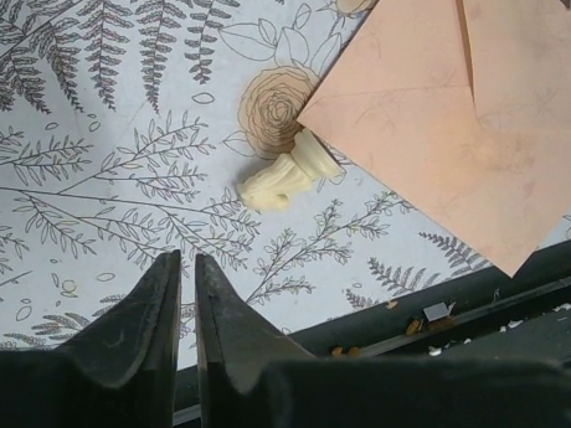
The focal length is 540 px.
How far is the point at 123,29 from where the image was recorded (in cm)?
19.7

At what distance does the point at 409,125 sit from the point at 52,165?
0.16 metres

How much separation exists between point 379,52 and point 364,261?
0.334 ft

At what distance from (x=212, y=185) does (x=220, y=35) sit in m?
0.06

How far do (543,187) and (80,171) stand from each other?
9.13 inches

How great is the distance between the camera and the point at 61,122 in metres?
0.20

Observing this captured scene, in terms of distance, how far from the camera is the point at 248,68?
22.1cm

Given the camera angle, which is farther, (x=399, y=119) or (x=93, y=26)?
(x=399, y=119)

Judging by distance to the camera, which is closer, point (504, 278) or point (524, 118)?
point (524, 118)

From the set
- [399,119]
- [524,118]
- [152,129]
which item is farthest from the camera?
[524,118]

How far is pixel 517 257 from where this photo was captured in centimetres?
31.1

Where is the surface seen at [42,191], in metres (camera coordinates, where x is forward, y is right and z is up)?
(0.207, -0.100, 0.009)

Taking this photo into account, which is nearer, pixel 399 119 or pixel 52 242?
pixel 52 242

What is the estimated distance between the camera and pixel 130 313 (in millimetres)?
95

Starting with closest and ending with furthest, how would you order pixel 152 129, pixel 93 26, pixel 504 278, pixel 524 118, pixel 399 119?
pixel 93 26, pixel 152 129, pixel 399 119, pixel 524 118, pixel 504 278

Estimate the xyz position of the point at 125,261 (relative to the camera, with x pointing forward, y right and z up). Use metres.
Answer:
(0.231, -0.071, -0.021)

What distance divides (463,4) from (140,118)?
147mm

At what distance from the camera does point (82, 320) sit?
233 millimetres

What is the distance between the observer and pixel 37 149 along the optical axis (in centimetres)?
20.0

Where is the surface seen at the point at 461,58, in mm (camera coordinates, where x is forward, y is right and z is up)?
(252, 77, 69)

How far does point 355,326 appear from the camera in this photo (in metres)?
0.30

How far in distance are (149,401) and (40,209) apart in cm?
15.8

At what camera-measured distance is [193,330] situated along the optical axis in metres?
0.26
